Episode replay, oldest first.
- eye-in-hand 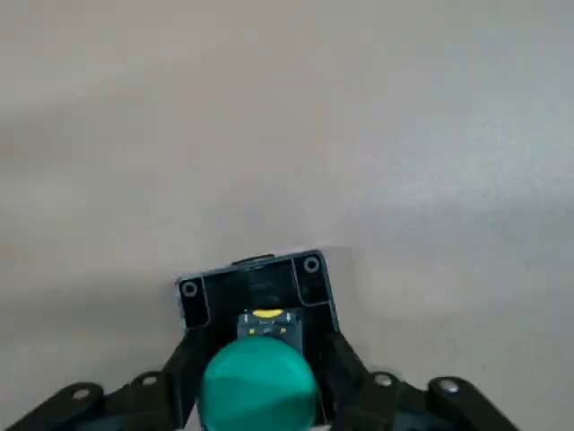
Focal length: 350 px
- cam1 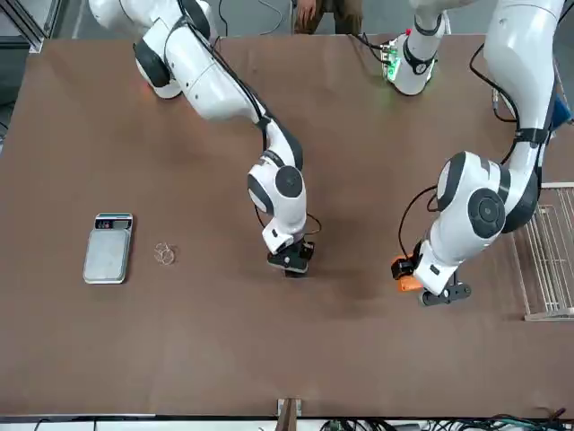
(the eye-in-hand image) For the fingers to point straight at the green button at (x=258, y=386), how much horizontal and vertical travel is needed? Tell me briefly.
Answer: Correction is 0.2 cm left and 0.1 cm down.
